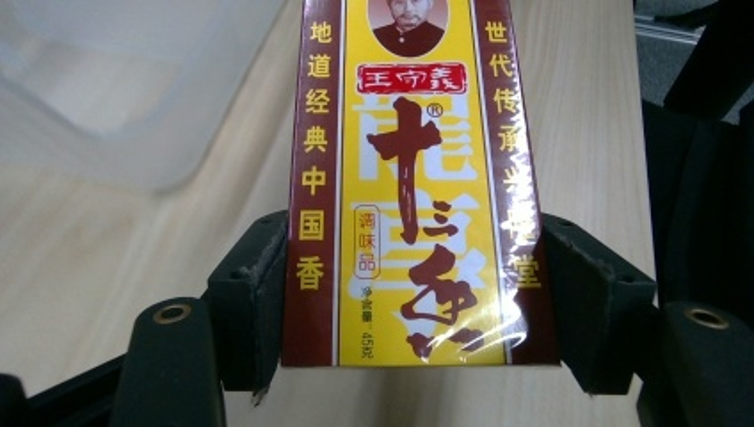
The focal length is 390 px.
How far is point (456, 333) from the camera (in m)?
0.074
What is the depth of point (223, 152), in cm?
19.4
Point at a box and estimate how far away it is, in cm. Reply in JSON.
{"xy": [417, 287], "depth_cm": 7.6}
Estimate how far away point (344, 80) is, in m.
0.093
